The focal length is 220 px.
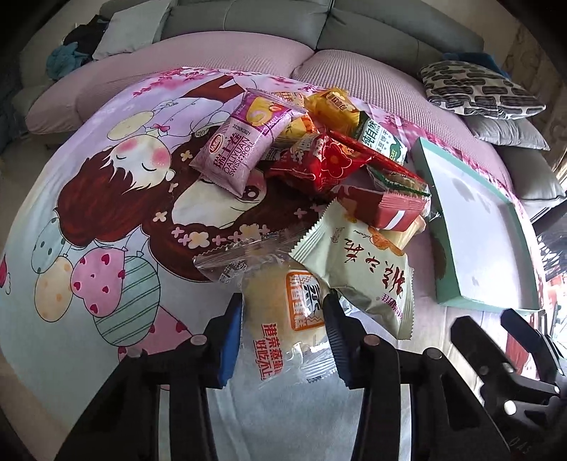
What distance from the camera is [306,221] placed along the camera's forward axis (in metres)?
0.19

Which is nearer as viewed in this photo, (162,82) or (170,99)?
(170,99)

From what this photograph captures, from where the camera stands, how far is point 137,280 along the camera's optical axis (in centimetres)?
13.9

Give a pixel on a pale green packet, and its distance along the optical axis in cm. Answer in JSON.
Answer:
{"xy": [358, 269], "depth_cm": 11.7}

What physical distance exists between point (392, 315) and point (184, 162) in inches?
8.81

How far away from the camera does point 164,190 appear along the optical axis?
0.18 meters

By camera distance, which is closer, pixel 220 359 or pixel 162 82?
pixel 220 359

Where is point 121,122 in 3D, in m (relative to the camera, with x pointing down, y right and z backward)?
(-0.169, -0.224, -0.204)

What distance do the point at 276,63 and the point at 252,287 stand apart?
0.56 meters

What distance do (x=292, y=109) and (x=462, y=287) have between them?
0.26m

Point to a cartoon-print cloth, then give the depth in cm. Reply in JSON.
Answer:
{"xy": [106, 212], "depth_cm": 15.5}

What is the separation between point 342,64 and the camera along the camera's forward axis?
0.43m

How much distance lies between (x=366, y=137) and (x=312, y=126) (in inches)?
2.31

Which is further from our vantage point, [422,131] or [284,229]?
[422,131]

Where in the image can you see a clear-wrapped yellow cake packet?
(279, 319)

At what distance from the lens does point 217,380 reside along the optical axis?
62 mm

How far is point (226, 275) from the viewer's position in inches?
5.00

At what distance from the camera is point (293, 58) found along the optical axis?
0.47 m

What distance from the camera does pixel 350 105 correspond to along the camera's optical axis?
0.22 m

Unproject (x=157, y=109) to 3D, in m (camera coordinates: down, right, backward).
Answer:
(-0.185, -0.172, -0.220)
